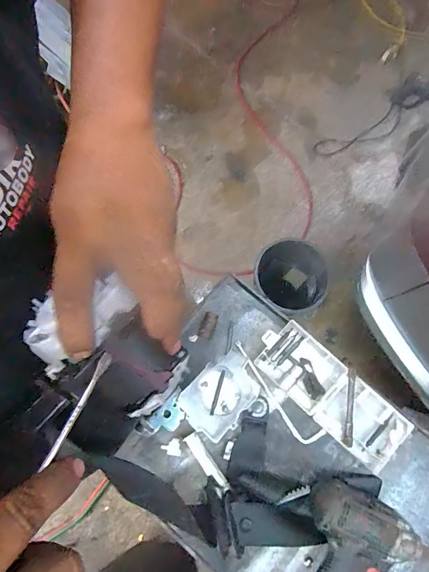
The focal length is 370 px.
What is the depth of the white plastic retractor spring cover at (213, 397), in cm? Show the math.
Edges: (246, 362), (187, 422)
True size ≈ 11.8 cm
Apparent size = √((246 - 187)² + (422 - 362)²) = 84 px
Depth = focal length · true size / apparent size = 370 · 11.8 / 84 = 52.0 cm
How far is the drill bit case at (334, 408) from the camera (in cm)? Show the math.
Edges: (263, 335), (395, 451)
True size ≈ 25.3 cm
Apparent size = √((395 - 263)² + (451 - 335)²) = 176 px
Depth = focal length · true size / apparent size = 370 · 25.3 / 176 = 53.2 cm
